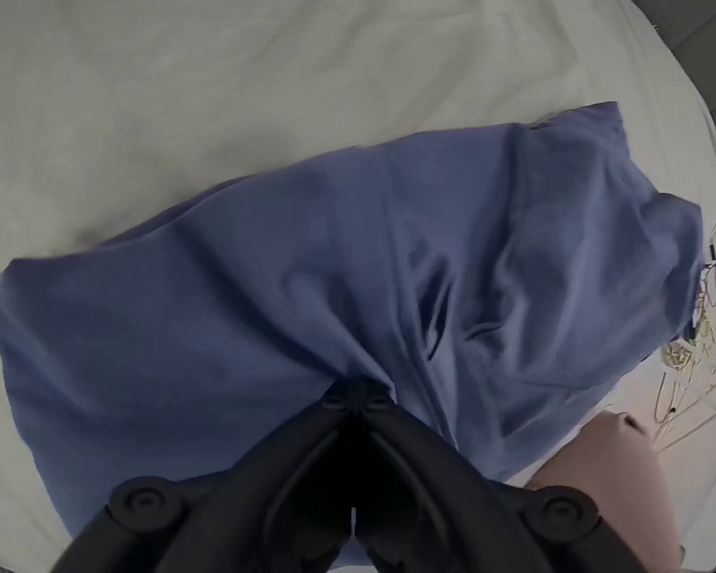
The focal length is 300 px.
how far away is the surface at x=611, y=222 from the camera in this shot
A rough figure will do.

0.14 m.

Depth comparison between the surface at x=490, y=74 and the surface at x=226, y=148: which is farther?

The surface at x=490, y=74.

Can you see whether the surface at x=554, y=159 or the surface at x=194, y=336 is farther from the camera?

The surface at x=554, y=159.

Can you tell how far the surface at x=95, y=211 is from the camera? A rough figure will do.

0.11 m.

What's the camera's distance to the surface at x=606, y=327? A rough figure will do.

0.14 m.

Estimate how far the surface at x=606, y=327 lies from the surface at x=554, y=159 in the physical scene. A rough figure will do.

0.11 m.

